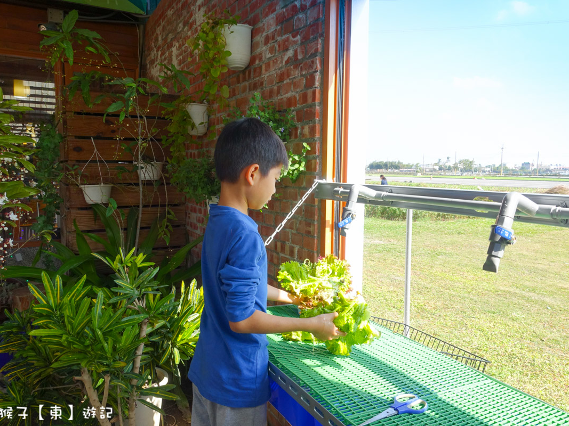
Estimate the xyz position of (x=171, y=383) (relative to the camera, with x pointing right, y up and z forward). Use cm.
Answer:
(-72, -108, 268)

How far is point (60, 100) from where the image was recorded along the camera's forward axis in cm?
369

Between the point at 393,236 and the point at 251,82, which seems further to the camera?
the point at 251,82

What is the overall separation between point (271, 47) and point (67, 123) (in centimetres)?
198

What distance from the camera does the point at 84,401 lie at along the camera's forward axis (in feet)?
7.13

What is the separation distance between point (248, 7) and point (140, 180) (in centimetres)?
159

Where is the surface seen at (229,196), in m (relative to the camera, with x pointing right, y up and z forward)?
(-0.18, 0.06, 1.40)

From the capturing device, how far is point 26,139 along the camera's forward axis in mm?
2148

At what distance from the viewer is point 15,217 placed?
299cm

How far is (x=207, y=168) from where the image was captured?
105 inches

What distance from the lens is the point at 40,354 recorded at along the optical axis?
7.32 ft

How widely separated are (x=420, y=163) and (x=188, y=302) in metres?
1.49

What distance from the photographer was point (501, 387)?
1201 mm

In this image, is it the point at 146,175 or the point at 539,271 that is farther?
the point at 146,175

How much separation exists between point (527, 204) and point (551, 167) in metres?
0.41

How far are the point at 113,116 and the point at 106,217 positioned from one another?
0.87 m

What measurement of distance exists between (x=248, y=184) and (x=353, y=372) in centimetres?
68

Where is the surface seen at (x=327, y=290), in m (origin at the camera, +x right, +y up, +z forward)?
(0.15, -0.28, 1.51)

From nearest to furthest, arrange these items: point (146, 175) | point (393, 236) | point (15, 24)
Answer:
1. point (393, 236)
2. point (146, 175)
3. point (15, 24)

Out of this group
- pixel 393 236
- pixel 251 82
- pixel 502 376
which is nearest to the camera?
pixel 502 376

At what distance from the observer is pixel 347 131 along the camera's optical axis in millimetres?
2056

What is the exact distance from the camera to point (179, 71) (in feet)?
10.3
